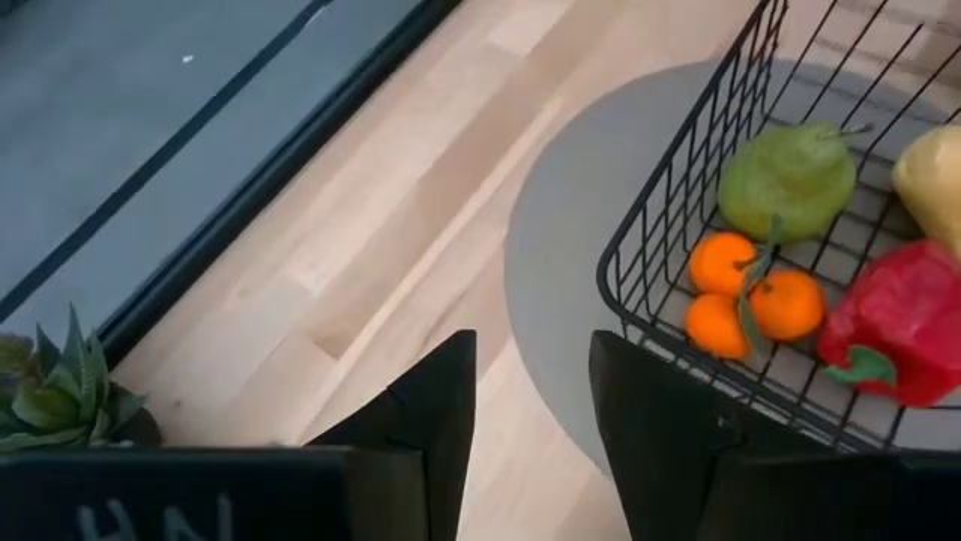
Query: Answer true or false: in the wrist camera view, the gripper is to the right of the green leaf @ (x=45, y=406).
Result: true
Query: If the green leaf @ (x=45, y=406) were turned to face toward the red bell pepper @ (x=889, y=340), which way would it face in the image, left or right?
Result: right
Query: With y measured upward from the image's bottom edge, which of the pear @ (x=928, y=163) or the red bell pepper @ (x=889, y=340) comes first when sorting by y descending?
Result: the pear
